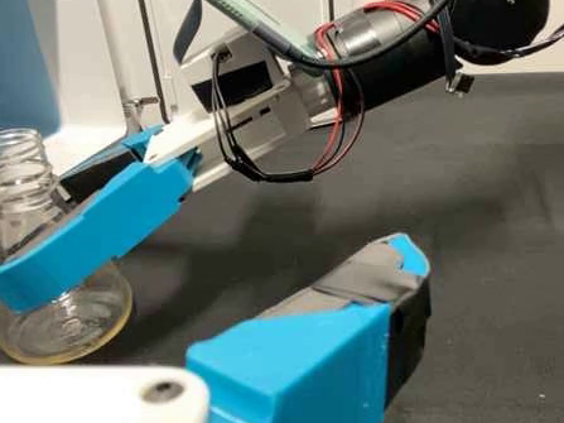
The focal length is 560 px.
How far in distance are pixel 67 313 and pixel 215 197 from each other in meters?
0.221

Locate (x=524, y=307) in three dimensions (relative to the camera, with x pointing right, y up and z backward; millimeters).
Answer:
(152, -60, -349)

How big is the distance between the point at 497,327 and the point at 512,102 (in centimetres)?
45.0

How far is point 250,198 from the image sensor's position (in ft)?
1.743

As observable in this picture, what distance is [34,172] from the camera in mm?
324

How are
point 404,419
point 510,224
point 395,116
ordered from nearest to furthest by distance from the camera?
point 404,419 < point 510,224 < point 395,116

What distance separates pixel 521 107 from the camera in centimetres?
67.8

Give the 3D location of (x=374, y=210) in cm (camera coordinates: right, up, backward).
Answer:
(8.0, 0.1, -48.5)

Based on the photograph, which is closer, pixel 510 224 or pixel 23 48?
pixel 510 224

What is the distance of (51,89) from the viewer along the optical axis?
2.151 feet

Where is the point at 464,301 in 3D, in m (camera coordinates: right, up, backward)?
(0.118, -0.058, -0.360)

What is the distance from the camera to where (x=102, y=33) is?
610mm

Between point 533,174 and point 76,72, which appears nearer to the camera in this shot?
point 533,174

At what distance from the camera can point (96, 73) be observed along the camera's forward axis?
0.633m

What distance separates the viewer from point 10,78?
662 millimetres

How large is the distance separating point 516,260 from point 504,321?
0.070m

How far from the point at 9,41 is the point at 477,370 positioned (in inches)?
23.19

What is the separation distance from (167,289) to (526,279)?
0.818 ft

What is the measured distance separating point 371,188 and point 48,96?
0.389 metres

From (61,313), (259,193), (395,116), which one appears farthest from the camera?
(395,116)

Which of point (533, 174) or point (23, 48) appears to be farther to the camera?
point (23, 48)

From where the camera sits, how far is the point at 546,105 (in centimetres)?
67.8

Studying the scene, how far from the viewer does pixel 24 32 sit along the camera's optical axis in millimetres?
630
